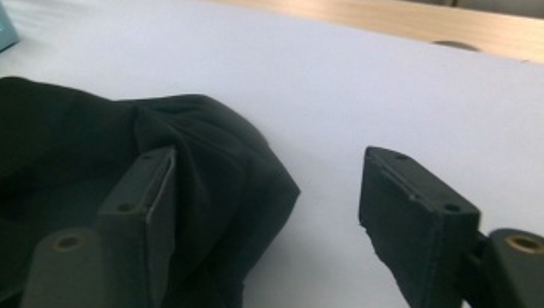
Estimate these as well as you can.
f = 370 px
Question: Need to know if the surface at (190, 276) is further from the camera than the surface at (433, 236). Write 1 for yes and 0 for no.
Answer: 1

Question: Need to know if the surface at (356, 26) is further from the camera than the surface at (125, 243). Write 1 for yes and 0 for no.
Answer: 1

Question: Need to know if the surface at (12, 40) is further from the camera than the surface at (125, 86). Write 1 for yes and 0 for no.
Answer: 1

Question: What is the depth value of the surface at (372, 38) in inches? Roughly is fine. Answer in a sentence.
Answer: It's 12 inches away.

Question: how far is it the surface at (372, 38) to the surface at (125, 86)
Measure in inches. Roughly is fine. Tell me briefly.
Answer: 8 inches or so.

